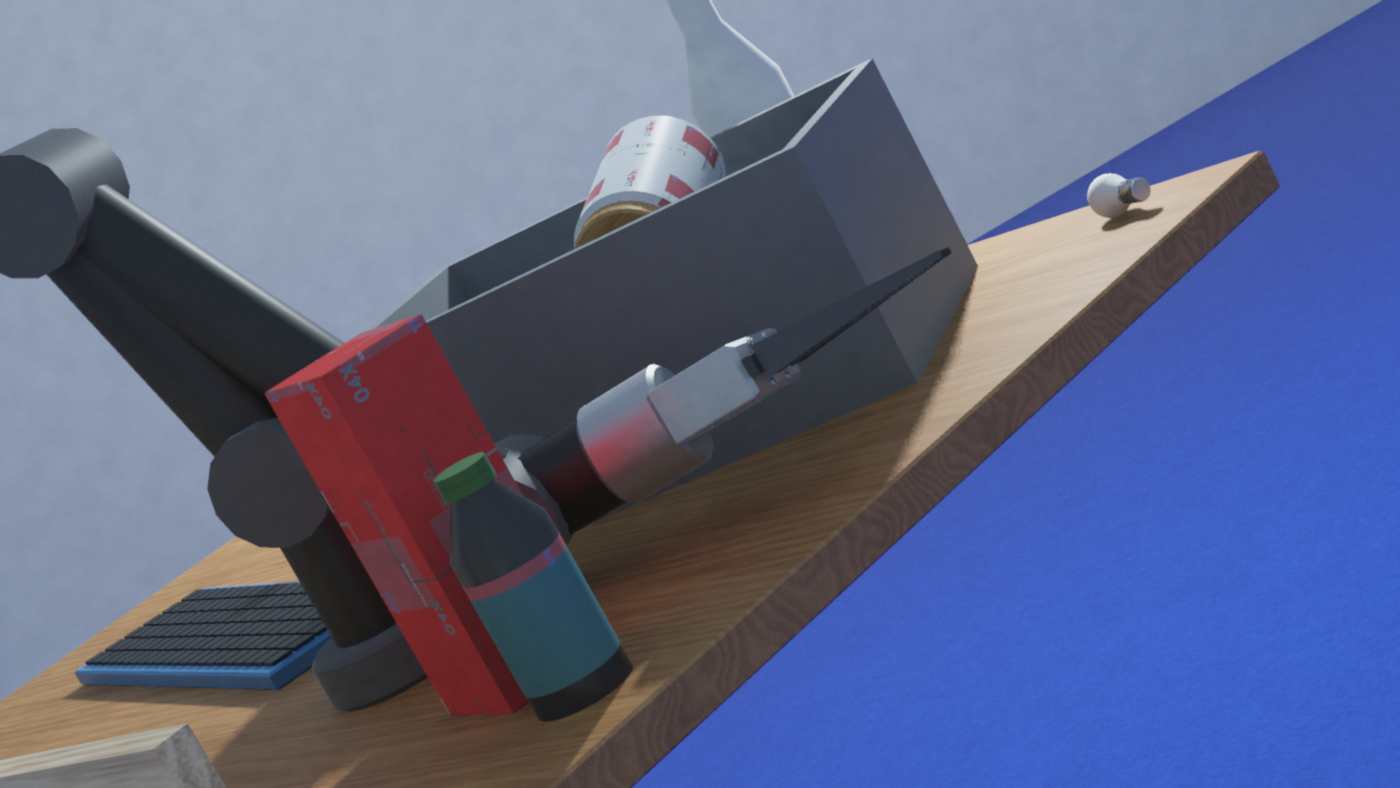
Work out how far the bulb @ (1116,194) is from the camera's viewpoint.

It's about 1.74 m away.

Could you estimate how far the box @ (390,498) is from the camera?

Depth: 1.34 m.

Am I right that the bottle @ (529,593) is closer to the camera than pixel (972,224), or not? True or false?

True.

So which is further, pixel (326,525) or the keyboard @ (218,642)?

The keyboard @ (218,642) is further.

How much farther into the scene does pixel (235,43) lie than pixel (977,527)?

The gap is 1.47 m.

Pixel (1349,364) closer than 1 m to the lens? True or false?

False.

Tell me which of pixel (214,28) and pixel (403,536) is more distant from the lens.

I think pixel (214,28).

